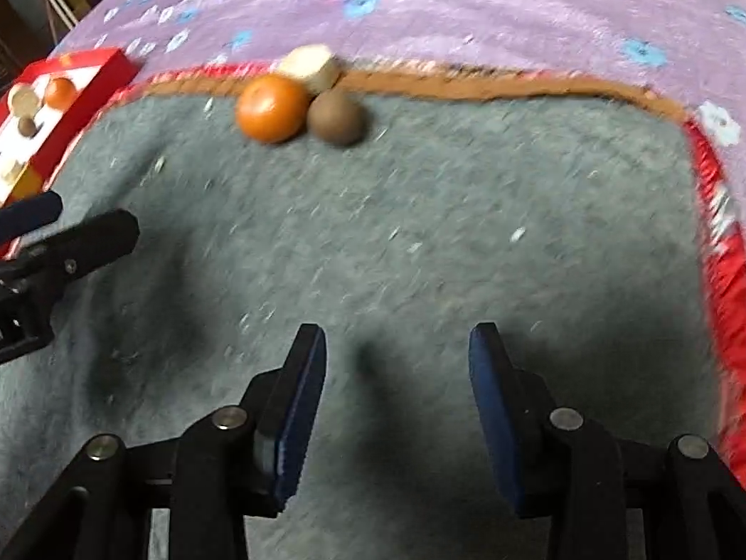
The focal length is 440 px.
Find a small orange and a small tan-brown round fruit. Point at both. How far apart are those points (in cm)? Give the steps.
Small orange: at (271, 109), depth ≈ 18.1 cm
Small tan-brown round fruit: at (338, 119), depth ≈ 17.5 cm
Gap across the image ≈ 3.1 cm
Depth gap = 18.1 - 17.5 = 0.6 cm
Distance = √(gap across the image² + depth gap²) = √(3.1² + 0.6²) = 3.2 cm
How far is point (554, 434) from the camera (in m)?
0.071
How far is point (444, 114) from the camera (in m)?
0.185
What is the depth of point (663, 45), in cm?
18.7
